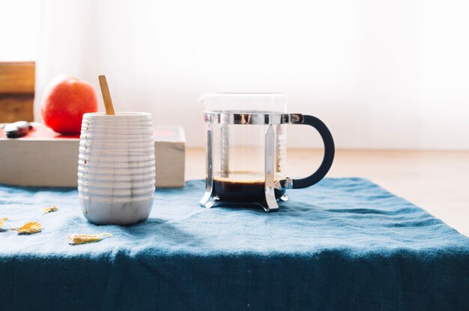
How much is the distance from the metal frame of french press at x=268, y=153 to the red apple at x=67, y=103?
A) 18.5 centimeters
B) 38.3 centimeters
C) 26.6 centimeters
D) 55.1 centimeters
B

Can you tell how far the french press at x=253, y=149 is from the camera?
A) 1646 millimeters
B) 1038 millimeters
B

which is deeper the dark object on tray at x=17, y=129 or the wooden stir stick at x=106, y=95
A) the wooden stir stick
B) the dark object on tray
B

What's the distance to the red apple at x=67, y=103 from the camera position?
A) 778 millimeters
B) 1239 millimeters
B

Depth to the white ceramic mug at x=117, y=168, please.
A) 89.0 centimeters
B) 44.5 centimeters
A

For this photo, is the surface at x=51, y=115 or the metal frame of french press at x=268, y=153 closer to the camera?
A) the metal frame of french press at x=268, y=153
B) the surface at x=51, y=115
A

